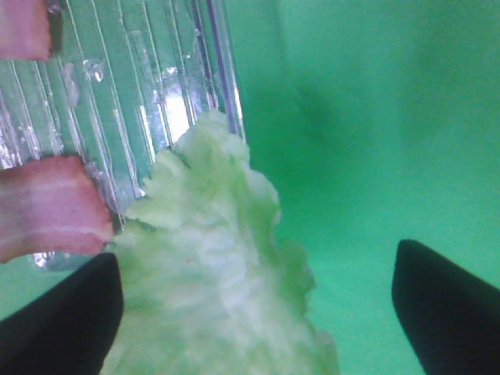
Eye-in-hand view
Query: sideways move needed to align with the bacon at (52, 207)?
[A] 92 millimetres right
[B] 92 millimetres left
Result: B
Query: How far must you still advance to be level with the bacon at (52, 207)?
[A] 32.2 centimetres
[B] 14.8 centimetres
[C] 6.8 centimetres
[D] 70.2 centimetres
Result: C
